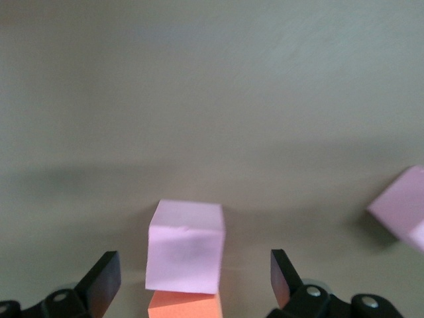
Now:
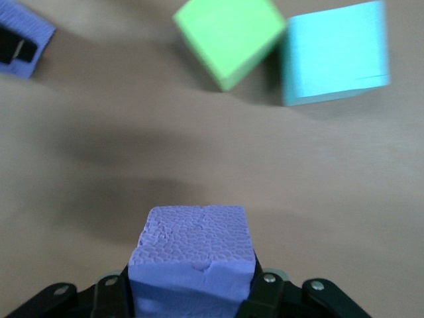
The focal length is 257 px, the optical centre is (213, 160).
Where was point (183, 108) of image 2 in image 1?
out of view
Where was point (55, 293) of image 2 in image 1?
on the gripper
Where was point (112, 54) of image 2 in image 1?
out of view
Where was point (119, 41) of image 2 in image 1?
out of view
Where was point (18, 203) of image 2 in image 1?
[16, 54]
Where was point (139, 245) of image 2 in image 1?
moved
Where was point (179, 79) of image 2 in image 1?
out of view
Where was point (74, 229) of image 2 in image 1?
[94, 58]
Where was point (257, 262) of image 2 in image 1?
on the gripper
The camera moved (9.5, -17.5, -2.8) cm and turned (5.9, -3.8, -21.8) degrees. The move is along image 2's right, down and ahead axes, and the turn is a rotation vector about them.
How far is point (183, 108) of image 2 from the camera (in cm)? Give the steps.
Match in image 1: out of view, so can't triangulate
Depth by eye ~ 24.9 cm
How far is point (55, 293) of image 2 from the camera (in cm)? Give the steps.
Match in image 1: it moves with the camera, so can't triangulate
Depth by eye ~ 10.2 cm
